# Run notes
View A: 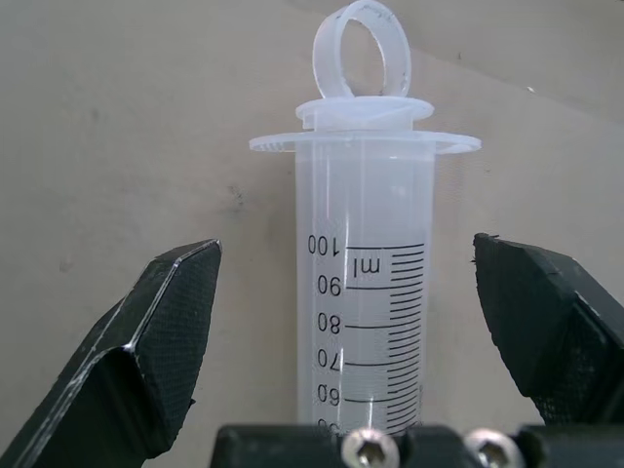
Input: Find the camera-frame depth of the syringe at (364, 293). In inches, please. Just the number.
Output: 4.0
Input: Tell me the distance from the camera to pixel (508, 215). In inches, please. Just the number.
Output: 4.9
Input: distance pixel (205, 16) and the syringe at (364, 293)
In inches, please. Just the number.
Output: 4.1
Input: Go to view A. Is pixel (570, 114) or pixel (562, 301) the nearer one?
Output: pixel (562, 301)
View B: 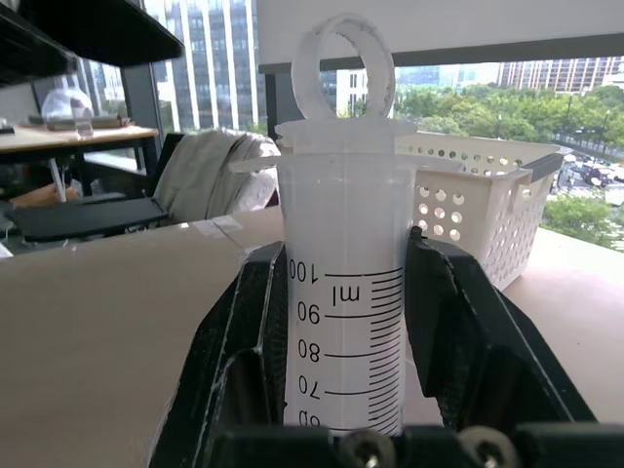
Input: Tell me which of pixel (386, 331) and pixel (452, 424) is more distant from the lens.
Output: pixel (386, 331)
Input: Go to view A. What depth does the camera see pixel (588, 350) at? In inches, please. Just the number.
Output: 2.4
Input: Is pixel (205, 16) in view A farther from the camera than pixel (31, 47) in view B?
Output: no
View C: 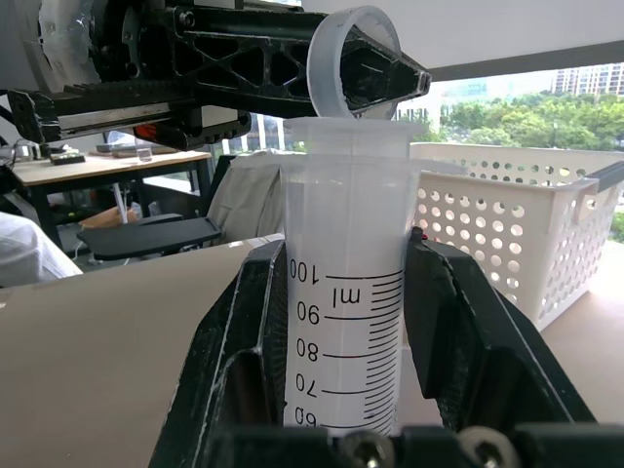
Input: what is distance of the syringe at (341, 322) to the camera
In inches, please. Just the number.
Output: 3.6
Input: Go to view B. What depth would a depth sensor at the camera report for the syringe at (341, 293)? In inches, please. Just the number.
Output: 3.6
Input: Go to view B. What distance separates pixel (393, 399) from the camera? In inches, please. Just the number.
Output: 4.0
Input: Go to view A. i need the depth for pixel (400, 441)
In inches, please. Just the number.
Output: 2.4
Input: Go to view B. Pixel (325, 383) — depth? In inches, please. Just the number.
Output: 3.8
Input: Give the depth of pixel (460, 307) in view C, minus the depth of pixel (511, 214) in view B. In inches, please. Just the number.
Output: -8.5
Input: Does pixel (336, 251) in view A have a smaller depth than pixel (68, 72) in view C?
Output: yes
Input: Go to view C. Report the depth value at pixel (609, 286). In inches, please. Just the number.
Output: 15.3
